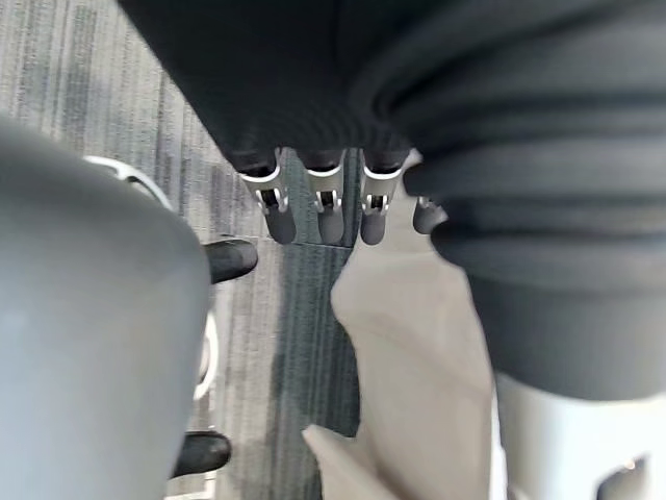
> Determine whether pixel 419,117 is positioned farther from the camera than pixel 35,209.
no
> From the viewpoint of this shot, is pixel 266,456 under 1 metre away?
yes
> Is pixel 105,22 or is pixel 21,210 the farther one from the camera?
pixel 105,22
